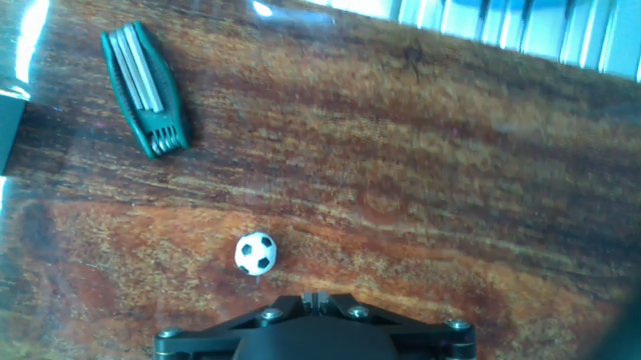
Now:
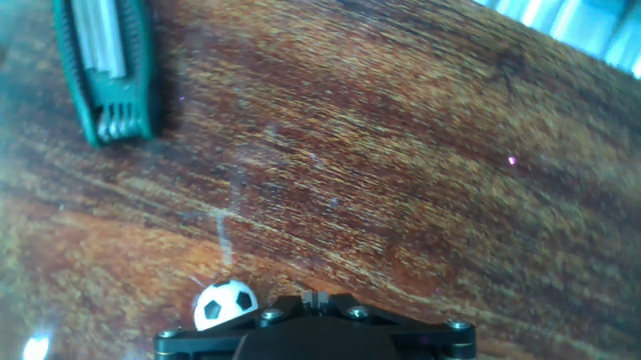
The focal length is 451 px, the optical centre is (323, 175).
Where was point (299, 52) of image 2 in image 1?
[272, 73]
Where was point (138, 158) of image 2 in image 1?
[179, 163]
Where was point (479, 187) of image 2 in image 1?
[411, 143]
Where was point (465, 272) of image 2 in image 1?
[412, 204]
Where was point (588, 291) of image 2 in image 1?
[502, 204]
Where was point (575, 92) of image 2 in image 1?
[462, 65]
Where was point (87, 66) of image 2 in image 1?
[137, 108]
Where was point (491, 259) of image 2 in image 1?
[428, 192]
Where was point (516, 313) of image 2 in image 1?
[454, 228]
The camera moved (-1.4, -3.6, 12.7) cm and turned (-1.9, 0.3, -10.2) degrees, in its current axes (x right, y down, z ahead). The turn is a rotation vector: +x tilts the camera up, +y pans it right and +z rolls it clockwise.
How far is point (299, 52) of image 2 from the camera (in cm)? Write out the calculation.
Match in image 1: (272, 73)
Lens distortion: small
With the camera's turn undone = (272, 73) rotated by (1.9, -0.3, 10.2) degrees = (290, 49)
Shift in x = 290 - 299 = -9 px, too small to triangulate
Estimated depth ≈ 26.8 cm
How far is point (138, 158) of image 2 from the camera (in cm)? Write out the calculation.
Match in image 1: (179, 163)
Lens distortion: small
With the camera's turn undone = (179, 163) rotated by (1.9, -0.3, 10.2) degrees = (182, 122)
Shift in x = 182 - 138 = 44 px
Pixels from centre = 182 - 323 = -141 px
Depth = (focal length · move right - pixels from centre · move ahead) / shift = (451 · (-1.4) - (-141) · 12.7) / 44 = (-631.4 - (-1790.7)) / 44 = 1159.3 / 44 = 26.3 cm
